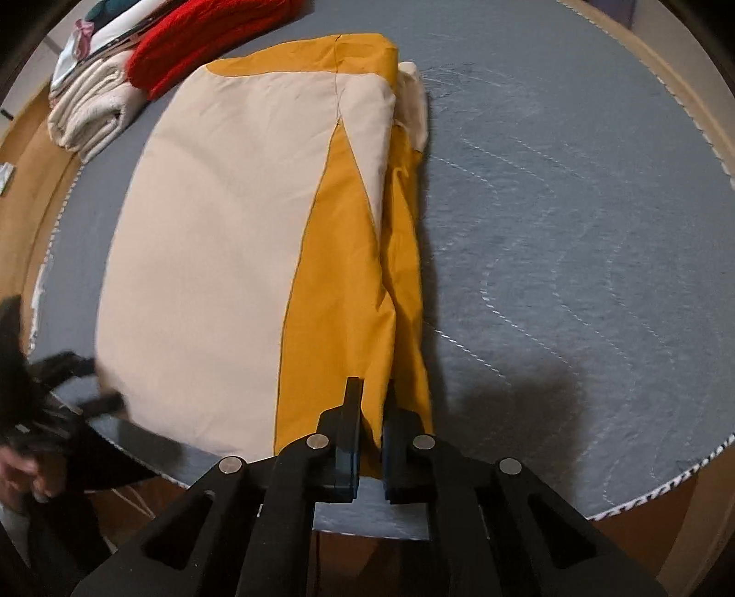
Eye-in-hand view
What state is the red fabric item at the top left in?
Folded
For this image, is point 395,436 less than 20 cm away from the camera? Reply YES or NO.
YES.
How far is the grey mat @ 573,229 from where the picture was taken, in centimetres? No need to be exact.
16
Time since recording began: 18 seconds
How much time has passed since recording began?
18 seconds have passed since recording began.
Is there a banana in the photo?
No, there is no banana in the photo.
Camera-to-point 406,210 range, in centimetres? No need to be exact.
14
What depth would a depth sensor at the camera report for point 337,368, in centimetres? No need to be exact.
12
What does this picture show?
A black gripper is holding the edge of a cream and mustard-yellow cloth on a rounded grey quilted surface, with more folded fabrics at the top left.
